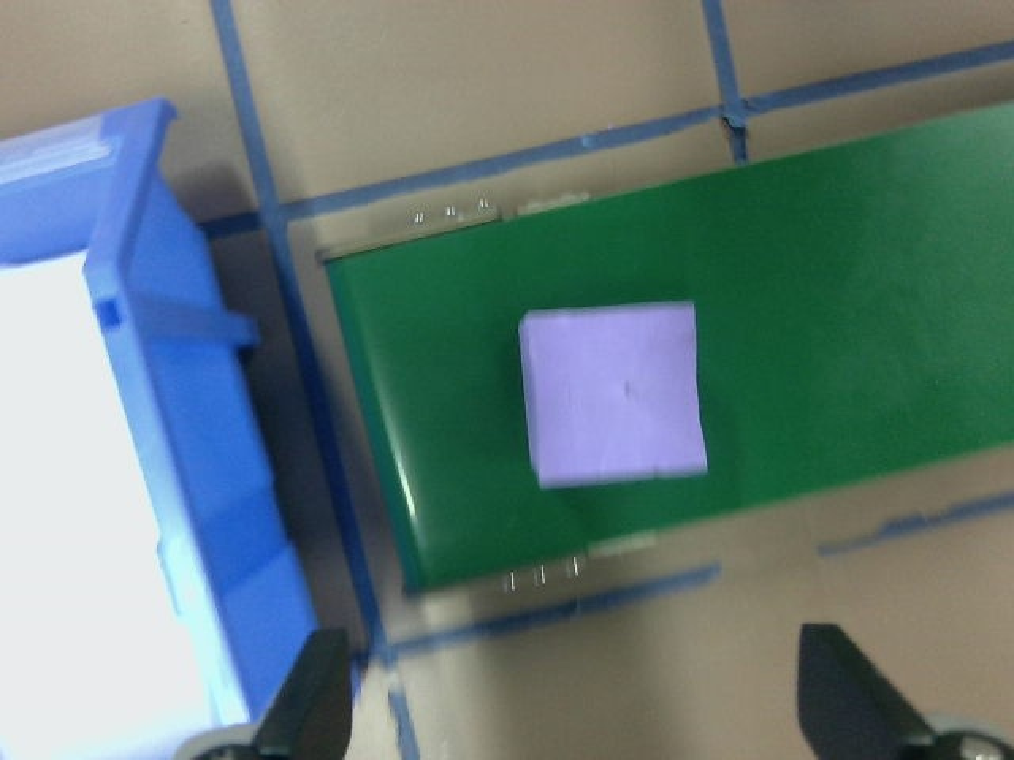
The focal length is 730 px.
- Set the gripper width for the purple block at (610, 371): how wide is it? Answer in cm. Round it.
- 7 centimetres
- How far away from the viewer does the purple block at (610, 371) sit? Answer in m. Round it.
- 0.29 metres
